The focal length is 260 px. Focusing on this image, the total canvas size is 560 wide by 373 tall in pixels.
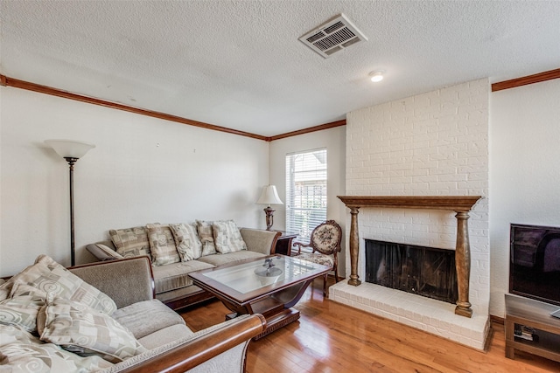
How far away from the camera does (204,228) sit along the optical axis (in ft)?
12.1

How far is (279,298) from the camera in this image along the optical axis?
2.71 metres

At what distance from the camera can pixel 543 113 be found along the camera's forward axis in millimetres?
2428

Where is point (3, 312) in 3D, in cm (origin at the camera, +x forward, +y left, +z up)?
(103, 111, -51)

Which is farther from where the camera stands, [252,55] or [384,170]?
[384,170]

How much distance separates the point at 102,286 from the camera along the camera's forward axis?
199cm

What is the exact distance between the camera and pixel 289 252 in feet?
13.5

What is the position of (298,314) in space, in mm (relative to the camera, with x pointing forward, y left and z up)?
(2635, -194, -1326)

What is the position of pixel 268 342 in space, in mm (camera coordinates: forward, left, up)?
(2260, 104, -1385)

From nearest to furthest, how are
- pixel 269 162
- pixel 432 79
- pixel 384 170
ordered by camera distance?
pixel 432 79 → pixel 384 170 → pixel 269 162

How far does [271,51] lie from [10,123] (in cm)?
271

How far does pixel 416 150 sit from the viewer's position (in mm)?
2943

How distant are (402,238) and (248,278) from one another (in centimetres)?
187

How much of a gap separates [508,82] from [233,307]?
11.2 feet

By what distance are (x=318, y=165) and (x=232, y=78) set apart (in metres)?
2.25

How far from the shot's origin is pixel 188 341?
0.96m

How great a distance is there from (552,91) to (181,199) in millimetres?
4415

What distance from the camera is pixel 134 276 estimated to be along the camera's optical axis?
2.14 metres

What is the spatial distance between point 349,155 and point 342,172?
0.52 m

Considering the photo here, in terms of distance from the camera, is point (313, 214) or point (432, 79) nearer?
point (432, 79)

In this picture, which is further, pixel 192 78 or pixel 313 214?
pixel 313 214

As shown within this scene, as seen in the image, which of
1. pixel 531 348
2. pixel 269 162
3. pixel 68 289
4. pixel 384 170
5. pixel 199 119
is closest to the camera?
pixel 68 289

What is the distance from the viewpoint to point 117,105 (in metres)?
3.23
